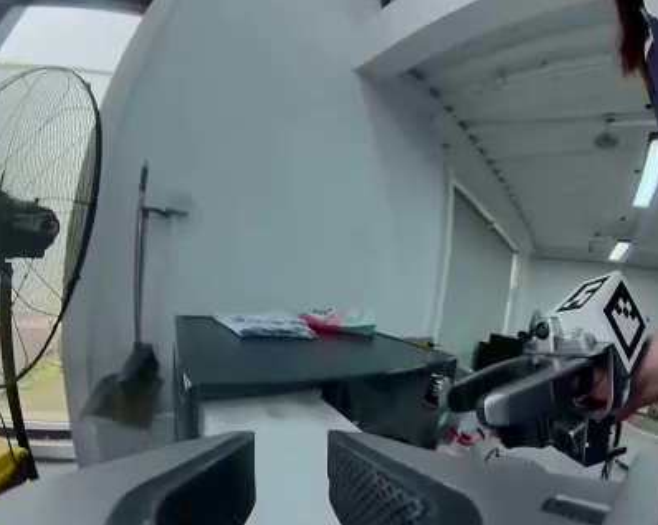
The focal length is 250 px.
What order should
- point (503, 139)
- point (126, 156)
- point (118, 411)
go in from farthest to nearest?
point (503, 139) → point (126, 156) → point (118, 411)

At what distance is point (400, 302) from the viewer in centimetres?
178.8

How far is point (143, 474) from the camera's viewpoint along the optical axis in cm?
4.6

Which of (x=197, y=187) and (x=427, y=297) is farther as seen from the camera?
(x=427, y=297)

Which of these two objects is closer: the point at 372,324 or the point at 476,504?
the point at 476,504

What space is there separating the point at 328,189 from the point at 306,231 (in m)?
0.28

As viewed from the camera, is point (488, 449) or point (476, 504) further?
point (488, 449)

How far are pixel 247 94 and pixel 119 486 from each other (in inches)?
53.35

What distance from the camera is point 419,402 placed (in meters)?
0.45

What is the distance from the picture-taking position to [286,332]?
55.0 cm

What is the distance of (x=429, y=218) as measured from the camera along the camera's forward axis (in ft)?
6.73

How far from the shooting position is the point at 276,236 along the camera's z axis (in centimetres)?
113.2

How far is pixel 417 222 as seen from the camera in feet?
6.32

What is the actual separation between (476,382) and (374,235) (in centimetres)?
143.1

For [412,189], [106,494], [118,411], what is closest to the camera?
[106,494]

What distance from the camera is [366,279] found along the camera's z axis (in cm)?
152.8

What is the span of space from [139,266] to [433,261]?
6.833ft

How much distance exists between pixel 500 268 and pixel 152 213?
4696 millimetres

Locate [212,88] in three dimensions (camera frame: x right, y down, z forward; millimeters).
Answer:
(-475, -785, 943)

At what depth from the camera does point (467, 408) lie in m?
0.17

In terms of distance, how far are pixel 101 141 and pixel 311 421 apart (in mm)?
1089

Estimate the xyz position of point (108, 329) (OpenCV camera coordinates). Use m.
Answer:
(-0.764, 0.204, 0.649)

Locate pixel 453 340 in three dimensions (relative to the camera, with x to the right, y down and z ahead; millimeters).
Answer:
(1463, 857, 2675)
